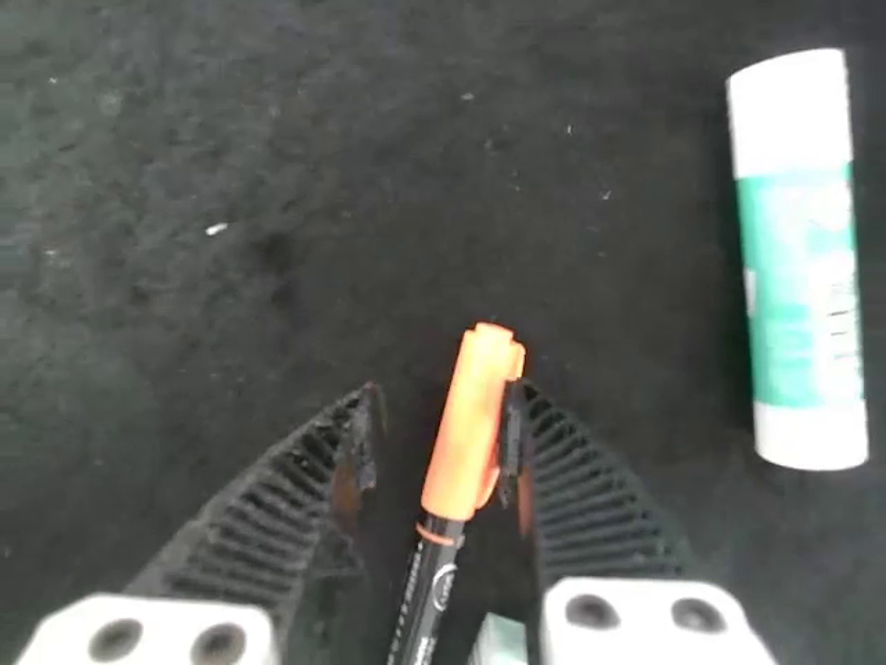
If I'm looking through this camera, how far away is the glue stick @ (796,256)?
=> Approx. 12.6 cm
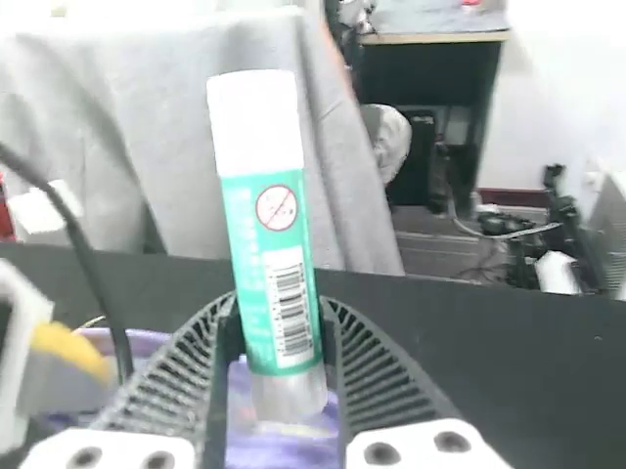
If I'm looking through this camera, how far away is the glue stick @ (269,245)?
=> Approx. 11.3 cm
